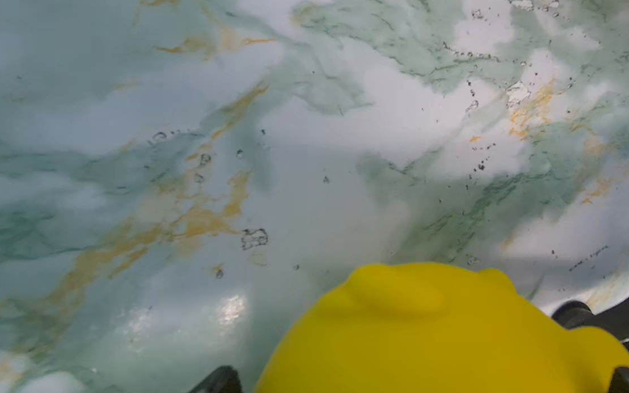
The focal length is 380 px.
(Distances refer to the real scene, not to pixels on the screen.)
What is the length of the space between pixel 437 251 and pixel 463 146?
1.75 inches

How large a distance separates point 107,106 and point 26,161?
25mm

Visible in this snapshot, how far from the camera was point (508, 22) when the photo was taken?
14.4 centimetres

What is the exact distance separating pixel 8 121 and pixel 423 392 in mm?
132

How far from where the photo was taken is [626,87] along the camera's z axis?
15.8 centimetres

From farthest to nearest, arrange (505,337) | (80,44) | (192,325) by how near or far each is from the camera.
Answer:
(192,325) > (80,44) > (505,337)

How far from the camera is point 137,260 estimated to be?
14.3 cm

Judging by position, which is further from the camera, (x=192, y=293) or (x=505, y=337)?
(x=192, y=293)

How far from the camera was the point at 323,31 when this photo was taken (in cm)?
13.6

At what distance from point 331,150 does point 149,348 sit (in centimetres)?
8.8

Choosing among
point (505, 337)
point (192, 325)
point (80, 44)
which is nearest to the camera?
point (505, 337)

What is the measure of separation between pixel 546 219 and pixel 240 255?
5.46 inches

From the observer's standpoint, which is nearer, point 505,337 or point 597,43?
point 505,337

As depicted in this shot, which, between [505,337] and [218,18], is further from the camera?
[218,18]

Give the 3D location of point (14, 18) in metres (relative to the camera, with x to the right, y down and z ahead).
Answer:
(-0.078, -0.046, 0.127)

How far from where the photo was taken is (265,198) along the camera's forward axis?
14.5 centimetres

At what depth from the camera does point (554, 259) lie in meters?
0.170

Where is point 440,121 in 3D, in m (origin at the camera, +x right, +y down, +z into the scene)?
(0.052, -0.029, 0.148)

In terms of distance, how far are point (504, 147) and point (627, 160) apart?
0.263 ft

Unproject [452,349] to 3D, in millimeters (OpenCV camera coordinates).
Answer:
(30, 31, 80)

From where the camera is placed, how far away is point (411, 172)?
151 millimetres

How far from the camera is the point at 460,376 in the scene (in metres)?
0.076

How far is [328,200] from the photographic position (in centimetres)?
14.8
